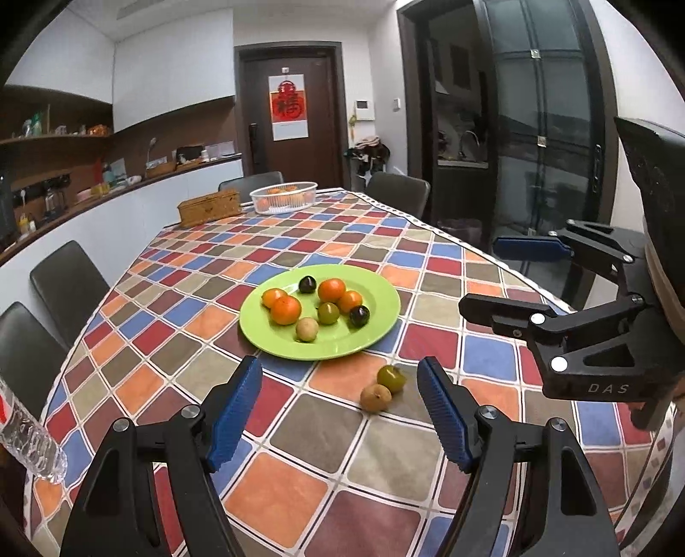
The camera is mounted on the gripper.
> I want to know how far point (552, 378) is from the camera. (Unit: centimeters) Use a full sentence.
The range from the camera to point (552, 378) is 7.2 centimeters.
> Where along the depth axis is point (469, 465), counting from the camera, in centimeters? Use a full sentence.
The z-distance from the camera to point (469, 465) is 5.9 centimeters.
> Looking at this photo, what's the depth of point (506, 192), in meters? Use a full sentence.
Point (506, 192) sits 1.180 meters from the camera.
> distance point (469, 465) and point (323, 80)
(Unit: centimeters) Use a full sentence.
A string stretched from point (469, 465) to point (323, 80) would measure 278.3 centimeters.
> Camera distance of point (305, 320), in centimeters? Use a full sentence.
Point (305, 320) lies at roughly 30.8 centimeters from the camera.
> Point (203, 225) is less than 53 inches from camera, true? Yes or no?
Yes
